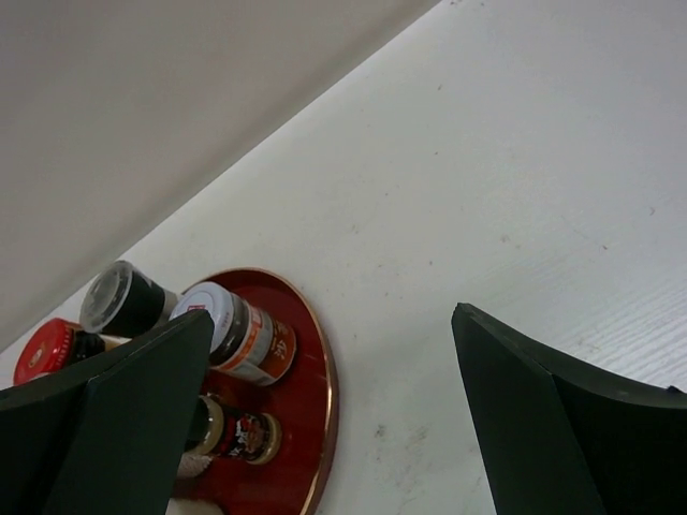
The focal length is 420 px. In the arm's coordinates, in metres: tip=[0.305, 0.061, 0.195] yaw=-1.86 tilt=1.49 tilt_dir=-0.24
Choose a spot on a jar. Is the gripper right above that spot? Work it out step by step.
Jar: pixel (253, 346)
Where the gripper would land: (488, 419)
Offset right in the picture ≈ -0.154 m
Offset up in the picture ≈ 0.065 m
Picture right, in the arm's axes = (cos(yaw), sin(yaw)) = (cos(-1.86), sin(-1.86)) = (-0.285, -0.958)
Picture up, in the arm's axes = (-sin(yaw), cos(yaw)) = (0.958, -0.285)
Move = offset right × picture right + offset up × picture up = -0.154 × (-0.285, -0.958) + 0.065 × (0.958, -0.285) = (0.106, 0.129) m
Target = tip + move = (0.305, 0.061) + (0.106, 0.129) = (0.411, 0.190) m
Length of the move = √(0.106² + 0.129²) = 0.167 m
Lined up (within 0.02 m)? 0.167 ≥ 0.02, so no
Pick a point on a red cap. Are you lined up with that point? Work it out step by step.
Red cap: pixel (46, 353)
Where the gripper would land: (488, 419)
Offset right in the picture ≈ -0.301 m
Offset up in the picture ≈ 0.064 m
Picture right, in the arm's axes = (cos(yaw), sin(yaw)) = (cos(-1.86), sin(-1.86)) = (-0.285, -0.958)
Picture up, in the arm's axes = (-sin(yaw), cos(yaw)) = (0.958, -0.285)
Move = offset right × picture right + offset up × picture up = -0.301 × (-0.285, -0.958) + 0.064 × (0.958, -0.285) = (0.147, 0.270) m
Target = tip + move = (0.305, 0.061) + (0.147, 0.270) = (0.452, 0.331) m
Length of the move = √(0.147² + 0.270²) = 0.307 m
Lined up (within 0.02 m)? 0.307 ≥ 0.02, so no
